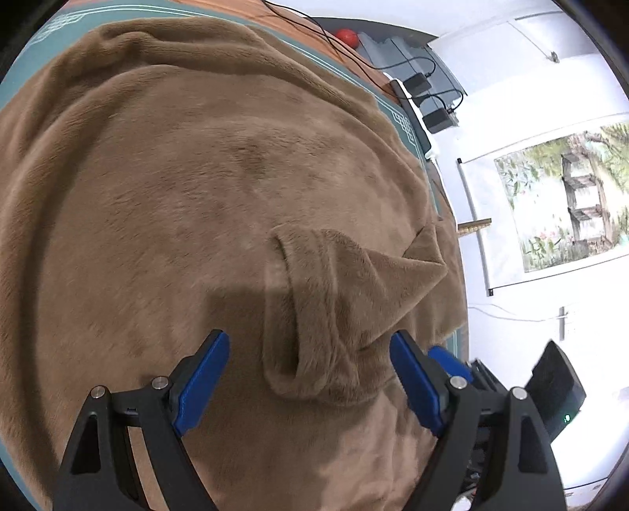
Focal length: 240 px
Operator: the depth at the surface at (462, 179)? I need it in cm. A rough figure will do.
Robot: 114 cm.
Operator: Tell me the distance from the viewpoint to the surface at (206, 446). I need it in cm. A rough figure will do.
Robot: 10 cm.
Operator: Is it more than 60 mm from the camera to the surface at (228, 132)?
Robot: Yep.
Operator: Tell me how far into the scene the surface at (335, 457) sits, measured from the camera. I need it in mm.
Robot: 151 mm.
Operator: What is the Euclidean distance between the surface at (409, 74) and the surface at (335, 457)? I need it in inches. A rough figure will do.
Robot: 73 in.
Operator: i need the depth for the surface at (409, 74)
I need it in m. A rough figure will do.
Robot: 1.11 m.
